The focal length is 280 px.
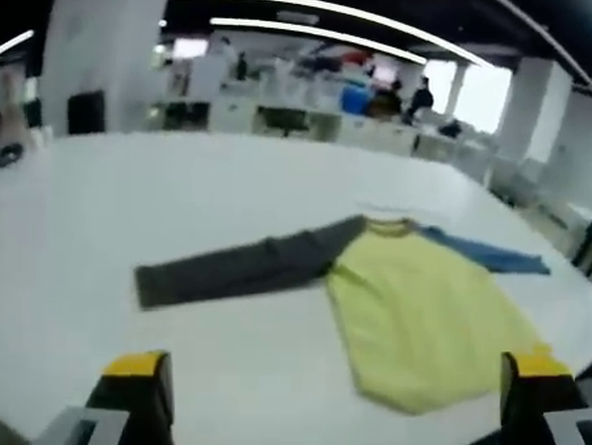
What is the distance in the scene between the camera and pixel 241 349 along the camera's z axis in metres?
0.30

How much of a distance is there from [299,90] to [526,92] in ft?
12.11

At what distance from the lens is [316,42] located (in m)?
5.62

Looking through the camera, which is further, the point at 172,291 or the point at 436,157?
the point at 436,157

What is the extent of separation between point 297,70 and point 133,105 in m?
4.17

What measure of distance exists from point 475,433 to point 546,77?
15.838 feet

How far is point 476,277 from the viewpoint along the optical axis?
1.547 ft

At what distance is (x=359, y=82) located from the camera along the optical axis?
5.63 meters

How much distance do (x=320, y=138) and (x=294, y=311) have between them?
114.01 inches

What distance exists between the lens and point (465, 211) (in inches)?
30.77

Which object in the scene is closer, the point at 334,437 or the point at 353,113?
the point at 334,437

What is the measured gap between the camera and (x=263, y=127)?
10.626 feet

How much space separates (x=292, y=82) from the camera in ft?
7.42

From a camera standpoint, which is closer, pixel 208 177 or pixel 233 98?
pixel 208 177

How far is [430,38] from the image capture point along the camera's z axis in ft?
13.44

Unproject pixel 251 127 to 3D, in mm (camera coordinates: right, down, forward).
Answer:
(-409, -851, 2396)

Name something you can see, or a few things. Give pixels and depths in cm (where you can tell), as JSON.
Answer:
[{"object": "white oval table", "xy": [100, 194], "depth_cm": 56.5}, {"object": "white pillar", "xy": [105, 36]}]

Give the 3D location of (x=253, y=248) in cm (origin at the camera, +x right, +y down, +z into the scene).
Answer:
(-7.3, 4.3, 47.2)
